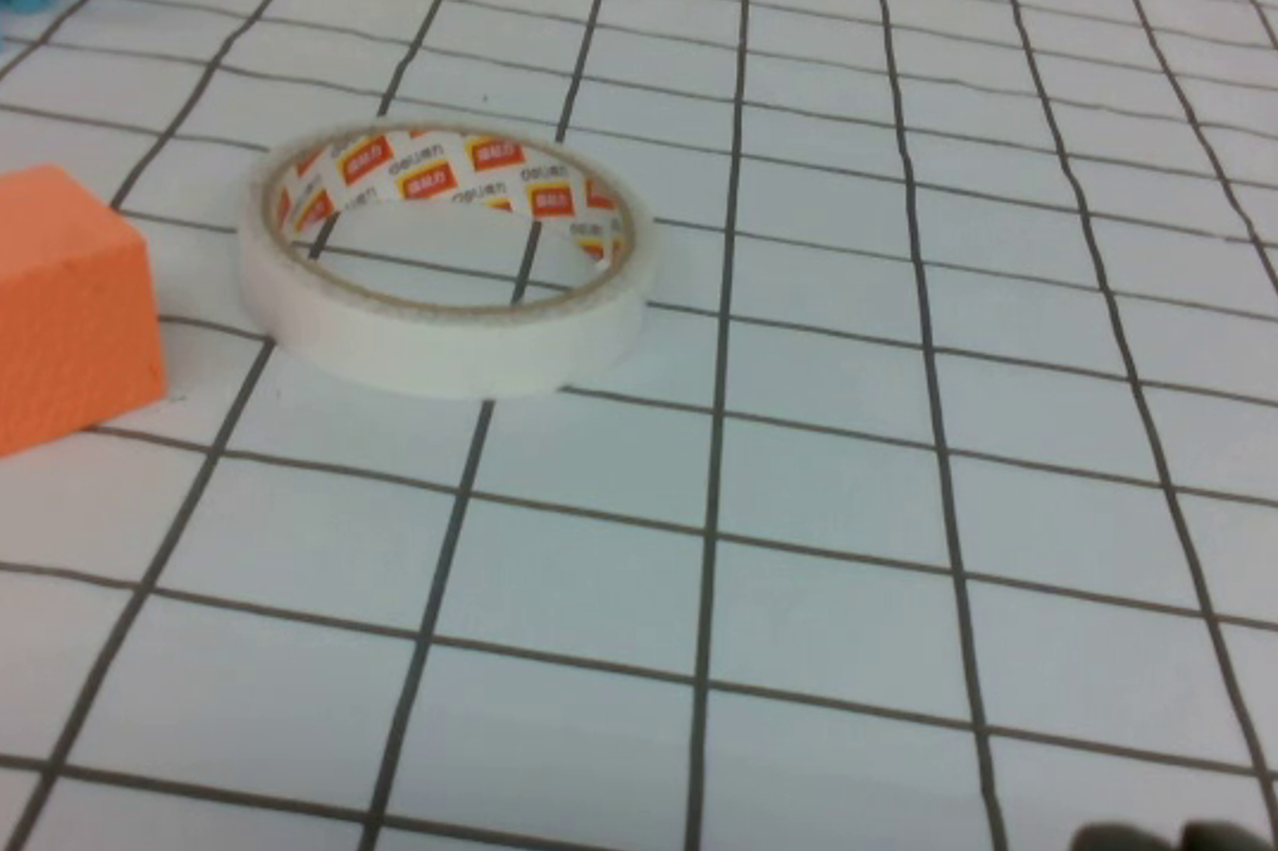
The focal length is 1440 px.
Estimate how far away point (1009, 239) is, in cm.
40.1
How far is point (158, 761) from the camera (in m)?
0.23
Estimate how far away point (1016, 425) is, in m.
0.33
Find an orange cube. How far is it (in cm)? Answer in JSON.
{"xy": [17, 275], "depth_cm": 25.6}
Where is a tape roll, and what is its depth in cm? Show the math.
Position in the image: (377, 339)
Opposite edges: (242, 259), (656, 259)
Apparent size = 656 - 242 = 414 px
Physical size ≈ 9.3 cm
Depth = focal length × physical size / apparent size = 1440 × 9.3 / 414 = 32.3 cm
